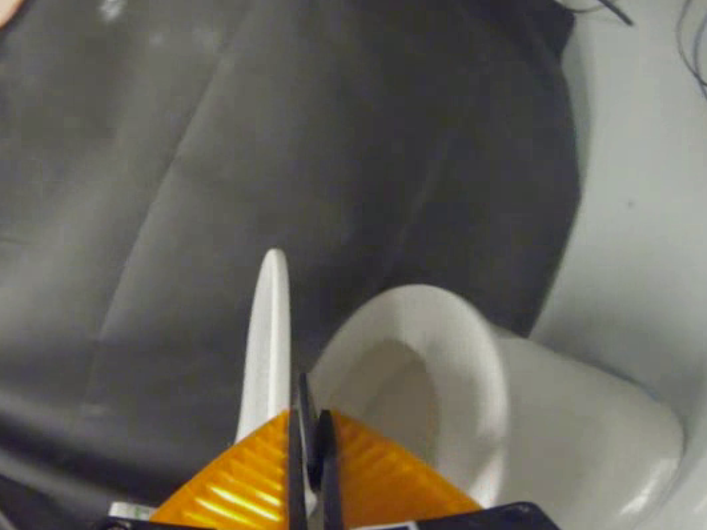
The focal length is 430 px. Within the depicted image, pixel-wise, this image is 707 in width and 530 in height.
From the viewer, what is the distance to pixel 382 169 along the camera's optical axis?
533 millimetres

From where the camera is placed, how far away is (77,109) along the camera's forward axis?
1.420 feet

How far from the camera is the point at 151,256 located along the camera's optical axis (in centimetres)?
50.7

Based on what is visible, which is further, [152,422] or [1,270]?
[152,422]

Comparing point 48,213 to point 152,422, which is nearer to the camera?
point 48,213

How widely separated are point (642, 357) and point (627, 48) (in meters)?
0.620

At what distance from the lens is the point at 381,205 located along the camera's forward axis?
54.7 cm

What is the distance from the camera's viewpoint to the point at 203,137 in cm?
47.6

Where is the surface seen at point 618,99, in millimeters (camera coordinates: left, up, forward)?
(-483, 315, 597)

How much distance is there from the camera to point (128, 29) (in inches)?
16.23

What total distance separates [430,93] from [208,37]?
300 millimetres

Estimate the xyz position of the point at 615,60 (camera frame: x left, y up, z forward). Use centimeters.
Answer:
(-51.1, 41.4, 60.1)

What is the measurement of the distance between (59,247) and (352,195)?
40.5 centimetres

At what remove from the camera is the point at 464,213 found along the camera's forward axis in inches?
22.64

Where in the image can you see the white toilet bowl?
(438, 385)

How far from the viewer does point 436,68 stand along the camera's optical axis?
1.669ft

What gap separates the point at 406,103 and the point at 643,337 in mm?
475

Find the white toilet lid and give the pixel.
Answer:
(272, 333)
